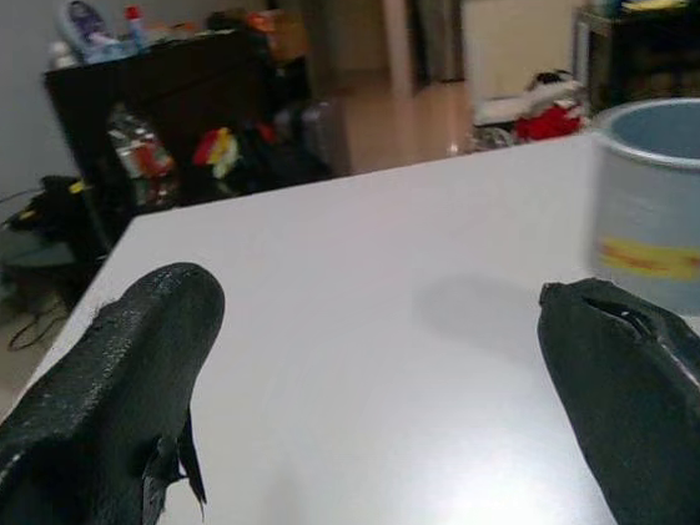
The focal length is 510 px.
Between the point at (443, 354) and the point at (169, 384), the more distant from the lens is the point at (443, 354).
The camera sees the point at (634, 488) at a depth of 7.4 centimetres.
The z-distance from the camera to the point at (583, 440) is 8.8 centimetres.
From the point at (169, 384) to the point at (634, 488) it is 6.9 centimetres.
In the comparison between the point at (454, 423) and the point at (595, 452), the closer to the camera is the point at (595, 452).
The range from the camera to the point at (302, 490) is 26.6 centimetres.
